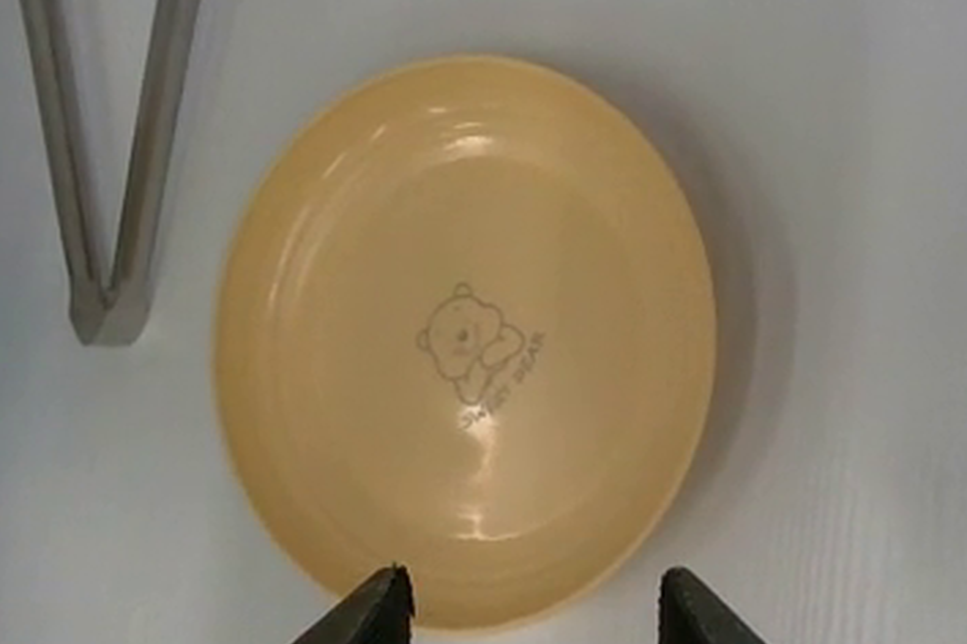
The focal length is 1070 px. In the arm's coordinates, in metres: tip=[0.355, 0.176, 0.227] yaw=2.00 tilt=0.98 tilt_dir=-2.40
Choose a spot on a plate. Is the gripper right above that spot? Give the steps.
Plate: pixel (583, 214)
Spot straight below the gripper: (814, 527)
Offset right in the picture ~ -0.075 m
Offset up in the picture ~ 0.105 m
Picture right, in the arm's axes = (cos(yaw), sin(yaw)) = (cos(2.00), sin(2.00)) = (-0.416, 0.909)
Picture up, in the arm's axes = (-sin(yaw), cos(yaw)) = (-0.909, -0.416)
Move = offset right * picture right + offset up * picture up = -0.075 * (-0.416, 0.909) + 0.105 * (-0.909, -0.416) = (-0.064, -0.112) m
Goal = tip + move = (0.355, 0.176) + (-0.064, -0.112) = (0.291, 0.064) m
Length of the move = sqrt((-0.064)**2 + (-0.112)**2) = 0.129 m
Lined up (within 0.02 m)? 0.129 >= 0.02, so no
